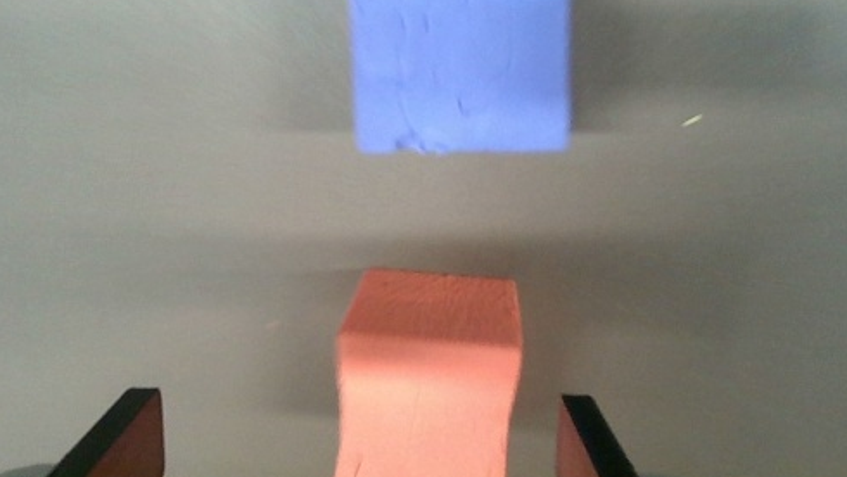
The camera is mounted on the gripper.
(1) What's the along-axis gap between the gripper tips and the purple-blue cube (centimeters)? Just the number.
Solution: 2.7
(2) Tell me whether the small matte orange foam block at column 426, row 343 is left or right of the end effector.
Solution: right
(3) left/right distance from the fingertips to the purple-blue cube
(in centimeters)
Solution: right 2.6
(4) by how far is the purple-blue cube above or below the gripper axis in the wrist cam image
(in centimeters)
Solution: up 10.3
